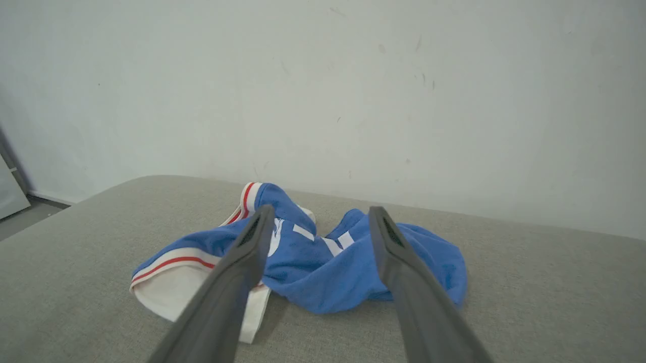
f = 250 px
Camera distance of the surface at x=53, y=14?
67.5 cm
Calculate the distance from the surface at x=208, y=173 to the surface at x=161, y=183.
20.1 cm
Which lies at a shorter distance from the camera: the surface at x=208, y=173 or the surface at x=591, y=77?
The surface at x=591, y=77
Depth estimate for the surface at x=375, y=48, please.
45.0 cm
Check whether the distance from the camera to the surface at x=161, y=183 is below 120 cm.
Yes
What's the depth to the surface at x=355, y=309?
24.4 cm
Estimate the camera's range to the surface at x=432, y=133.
48.2 cm
